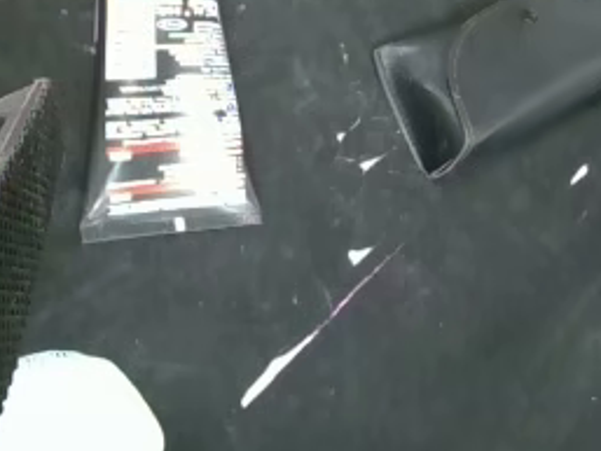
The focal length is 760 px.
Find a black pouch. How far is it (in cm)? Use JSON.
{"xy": [482, 78], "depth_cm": 37.8}
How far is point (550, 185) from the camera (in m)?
0.40
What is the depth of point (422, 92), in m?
0.39
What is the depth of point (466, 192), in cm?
37.3
